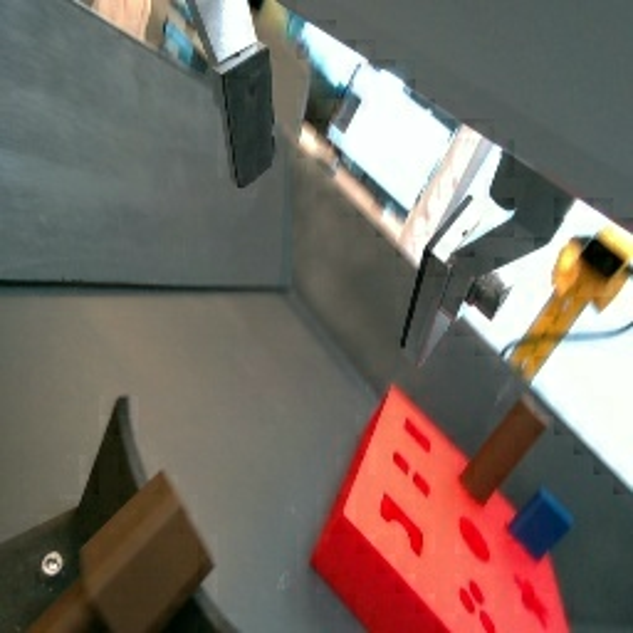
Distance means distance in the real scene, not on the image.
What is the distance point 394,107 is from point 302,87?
828 millimetres

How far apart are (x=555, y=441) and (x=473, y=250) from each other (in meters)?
0.474

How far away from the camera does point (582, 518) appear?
1.510 ft

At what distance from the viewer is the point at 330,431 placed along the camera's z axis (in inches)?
17.50

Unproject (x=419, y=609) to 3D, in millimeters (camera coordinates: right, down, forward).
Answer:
(80, 161, 280)

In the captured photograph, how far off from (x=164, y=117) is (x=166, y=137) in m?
0.018

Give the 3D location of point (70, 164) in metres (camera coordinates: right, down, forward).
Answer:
(-0.220, -0.105, 0.351)

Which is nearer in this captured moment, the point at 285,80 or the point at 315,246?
the point at 315,246

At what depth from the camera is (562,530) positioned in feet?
1.317

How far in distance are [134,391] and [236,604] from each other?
0.492ft

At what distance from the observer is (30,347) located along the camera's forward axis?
11.17 inches

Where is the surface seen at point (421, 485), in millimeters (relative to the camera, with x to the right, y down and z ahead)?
(114, 130, 392)

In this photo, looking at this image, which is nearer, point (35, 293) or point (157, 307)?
point (35, 293)

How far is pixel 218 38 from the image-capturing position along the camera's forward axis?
134 millimetres

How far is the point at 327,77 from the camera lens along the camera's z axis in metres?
2.944

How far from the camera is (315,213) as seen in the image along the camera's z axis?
0.641 meters

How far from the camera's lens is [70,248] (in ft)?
1.133

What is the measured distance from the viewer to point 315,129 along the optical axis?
9.269 feet

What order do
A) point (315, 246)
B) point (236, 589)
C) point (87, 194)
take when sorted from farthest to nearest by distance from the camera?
point (315, 246) > point (87, 194) > point (236, 589)

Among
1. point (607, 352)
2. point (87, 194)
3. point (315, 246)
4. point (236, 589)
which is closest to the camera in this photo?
point (236, 589)

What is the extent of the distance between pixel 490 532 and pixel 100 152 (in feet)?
1.616

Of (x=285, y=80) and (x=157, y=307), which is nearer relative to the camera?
(x=157, y=307)

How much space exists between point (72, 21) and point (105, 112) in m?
0.064
